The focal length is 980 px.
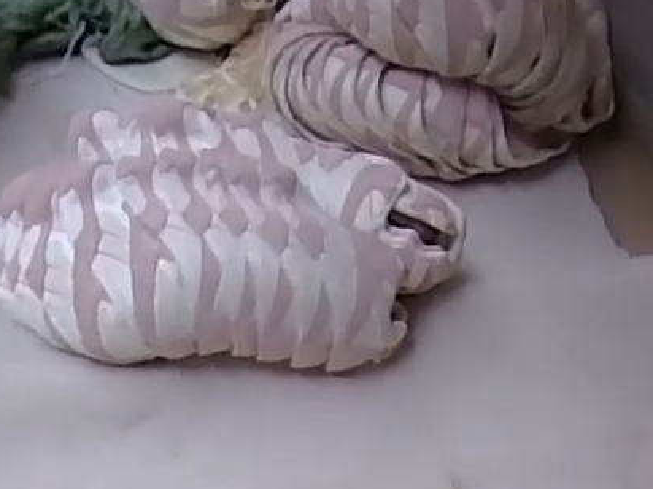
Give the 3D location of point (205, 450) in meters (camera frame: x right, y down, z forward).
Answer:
(-0.103, 0.178, 0.888)

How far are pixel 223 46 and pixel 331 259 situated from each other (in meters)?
0.69

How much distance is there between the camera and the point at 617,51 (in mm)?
1337

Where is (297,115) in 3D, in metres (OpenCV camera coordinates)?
(-0.036, -0.168, 1.274)

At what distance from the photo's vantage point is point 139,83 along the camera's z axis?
57.15 inches

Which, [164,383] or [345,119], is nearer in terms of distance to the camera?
[164,383]

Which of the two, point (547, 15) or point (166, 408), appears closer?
point (166, 408)

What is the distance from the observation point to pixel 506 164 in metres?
1.23

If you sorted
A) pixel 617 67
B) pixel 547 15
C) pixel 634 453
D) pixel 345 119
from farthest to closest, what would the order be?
1. pixel 617 67
2. pixel 345 119
3. pixel 547 15
4. pixel 634 453

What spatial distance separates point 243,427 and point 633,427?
14.05 inches

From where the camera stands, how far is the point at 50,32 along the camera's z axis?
151.0 centimetres

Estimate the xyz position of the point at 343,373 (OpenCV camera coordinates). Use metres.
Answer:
(0.018, 0.122, 0.946)

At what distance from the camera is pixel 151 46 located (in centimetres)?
148.1

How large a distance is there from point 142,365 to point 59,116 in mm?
653

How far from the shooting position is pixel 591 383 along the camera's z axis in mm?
940

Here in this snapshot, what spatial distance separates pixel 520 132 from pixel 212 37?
0.50 meters

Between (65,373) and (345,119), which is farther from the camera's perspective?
(345,119)

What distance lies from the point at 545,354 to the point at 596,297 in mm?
92

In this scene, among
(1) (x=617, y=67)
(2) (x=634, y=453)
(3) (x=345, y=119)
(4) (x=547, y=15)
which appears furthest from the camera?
(1) (x=617, y=67)

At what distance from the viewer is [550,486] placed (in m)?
0.87

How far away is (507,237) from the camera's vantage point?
3.559 ft

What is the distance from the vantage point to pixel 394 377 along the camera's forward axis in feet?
3.12

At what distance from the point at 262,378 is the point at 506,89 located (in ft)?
1.57
